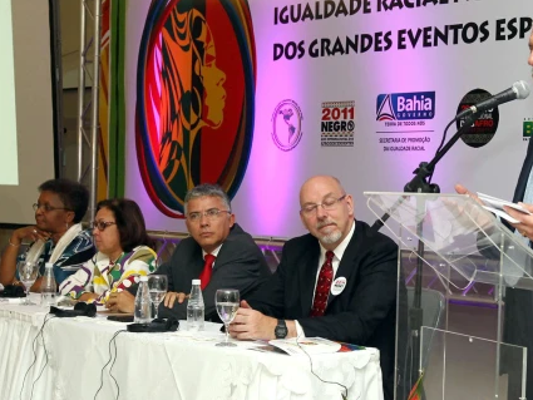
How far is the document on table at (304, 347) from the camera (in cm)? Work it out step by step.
Edges: (274, 346), (340, 344)
True size ≈ 19.5 cm
Apparent size = √((340 − 274)² + (346 − 344)²) = 66 px
Focal length ≈ 1040 px
Distance from the camera = focal length × true size / apparent size = 1040 × 19.5 / 66 = 307.3 cm
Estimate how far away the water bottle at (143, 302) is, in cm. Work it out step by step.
Edges: (142, 276), (142, 323)
True size ≈ 15.7 cm
Apparent size = 323 − 276 = 47 px
Distance from the camera = focal length × true size / apparent size = 1040 × 15.7 / 47 = 347.4 cm
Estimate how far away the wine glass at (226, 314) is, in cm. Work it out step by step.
Edges: (227, 288), (227, 345)
True size ≈ 17.0 cm
Apparent size = 345 − 288 = 57 px
Distance from the camera = focal length × true size / apparent size = 1040 × 17.0 / 57 = 310.2 cm
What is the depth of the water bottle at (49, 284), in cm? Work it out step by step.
Edges: (49, 262), (48, 305)
True size ≈ 17.1 cm
Apparent size = √((49 − 48)² + (305 − 262)²) = 43 px
Distance from the camera = focal length × true size / apparent size = 1040 × 17.1 / 43 = 413.6 cm
